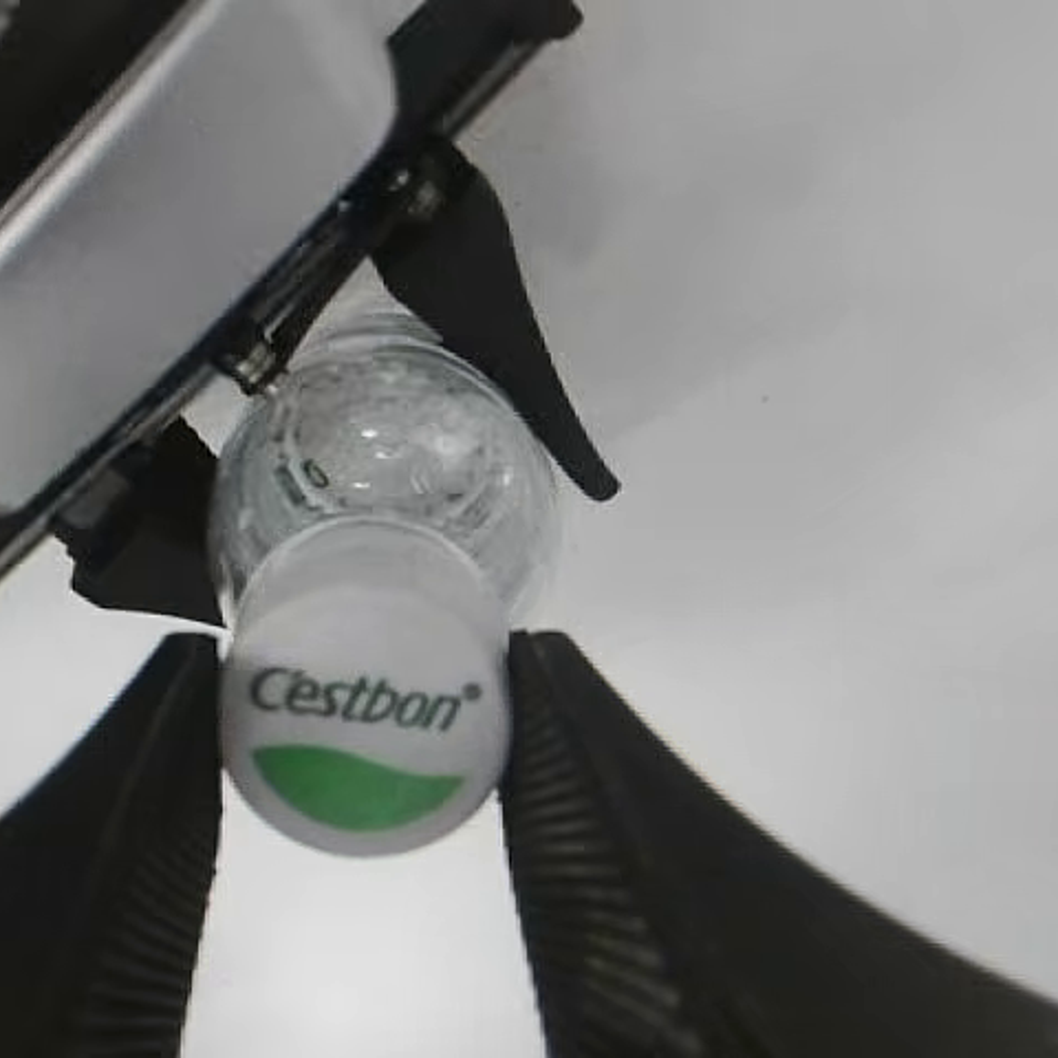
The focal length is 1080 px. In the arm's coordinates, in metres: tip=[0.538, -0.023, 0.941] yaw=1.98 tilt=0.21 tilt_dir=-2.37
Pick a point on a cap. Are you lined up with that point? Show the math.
Cap: pixel (362, 739)
Spot straight below the gripper: (367, 715)
Gap right in the picture ≈ 0.000 m
Gap up in the picture ≈ 0.003 m
Picture right, in the arm's axes = (cos(yaw), sin(yaw)) = (cos(1.98), sin(1.98)) = (-0.398, 0.917)
Picture up, in the arm's axes = (-sin(yaw), cos(yaw)) = (-0.917, -0.398)
Move = gap right * picture right + gap up * picture up = 0.000 * (-0.398, 0.917) + 0.003 * (-0.917, -0.398) = (-0.003, -0.001) m
New position = tip + move = (0.538, -0.023) + (-0.003, -0.001) = (0.535, -0.024) m
Distance to move = sqrt((-0.003)^2 + (-0.001)^2) = 0.003 m
Lined up (within 0.02 m)? 0.003 < 0.02, so yes
